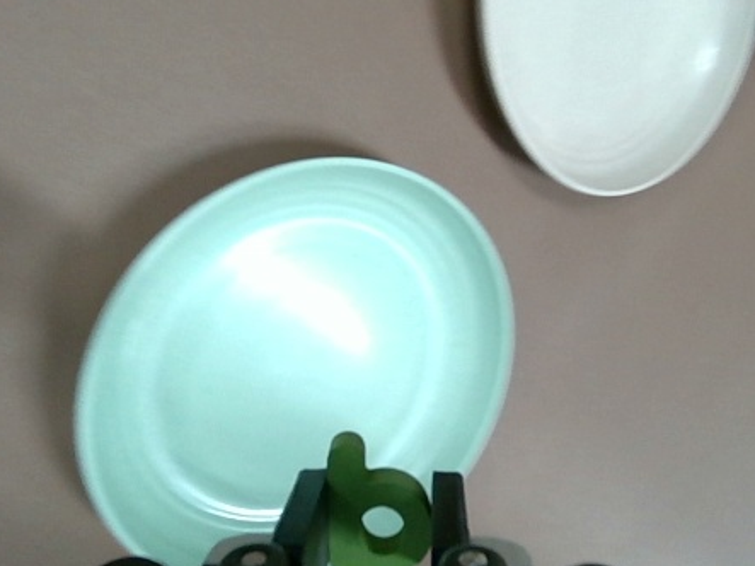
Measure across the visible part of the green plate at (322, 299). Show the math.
Real size ≈ 19.5 cm
Edge pixels: (75, 426), (503, 272)
Size in the image = √((503 − 75)² + (426 − 272)²) = 455 px
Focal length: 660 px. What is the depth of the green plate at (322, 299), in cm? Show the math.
Distance from the camera = focal length × real size / size in the image = 660 × 19.5 / 455 = 28.3 cm
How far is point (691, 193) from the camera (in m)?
0.41
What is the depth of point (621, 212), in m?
0.39
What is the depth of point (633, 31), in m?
0.35
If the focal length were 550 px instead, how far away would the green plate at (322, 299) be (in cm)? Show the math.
Distance from the camera = focal length × real size / size in the image = 550 × 19.5 / 455 = 23.6 cm
